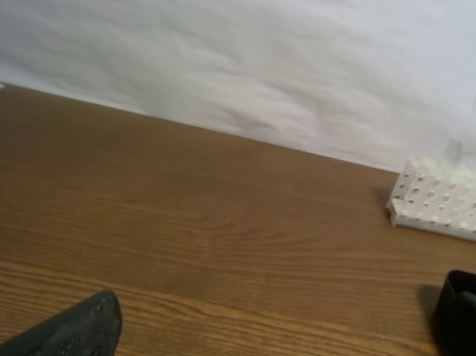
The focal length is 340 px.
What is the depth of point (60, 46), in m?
0.556
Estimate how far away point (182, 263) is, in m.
0.333
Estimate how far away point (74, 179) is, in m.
0.407
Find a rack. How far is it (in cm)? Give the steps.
Position in the image: (460, 200)
Opposite edges: (455, 235), (470, 167)
Apparent size = √((470 − 455)² + (235 − 167)²) = 70 px
Physical size ≈ 9.9 cm
Depth = focal length × physical size ÷ apparent size = 340 × 9.9 ÷ 70 = 48.1 cm
